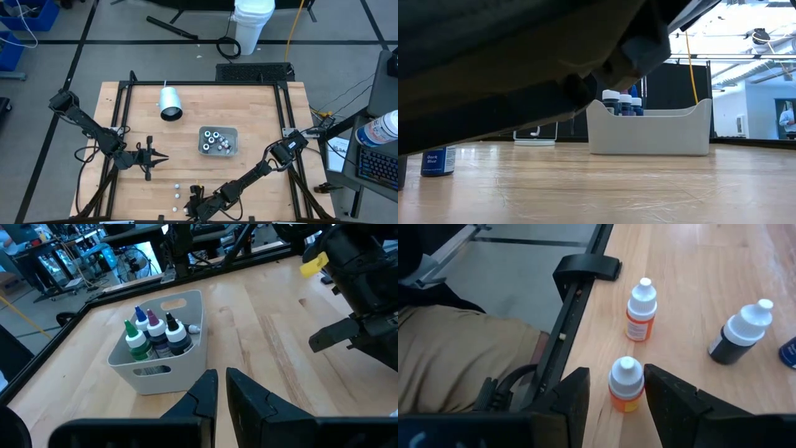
How far into the scene is the white dropper cap located at (625, 386), counting from the camera in cm?
9.3 cm

What is the depth value of the surface at (571, 295) in cm?
16.8 cm

Tell me the distance from the camera to the surface at (710, 336). In cm, please.
13.9 cm

Estimate, in the real 3D scene, the distance from the surface at (759, 248) to the white dropper cap located at (625, 386). In cm, please.
19.6 cm

I'm trying to figure out if the surface at (578, 390) or the surface at (695, 323) is closer to the camera. Which?
the surface at (578, 390)

How far back from the surface at (549, 400) is the surface at (722, 275) along the optical axis in cm?
10.5 cm

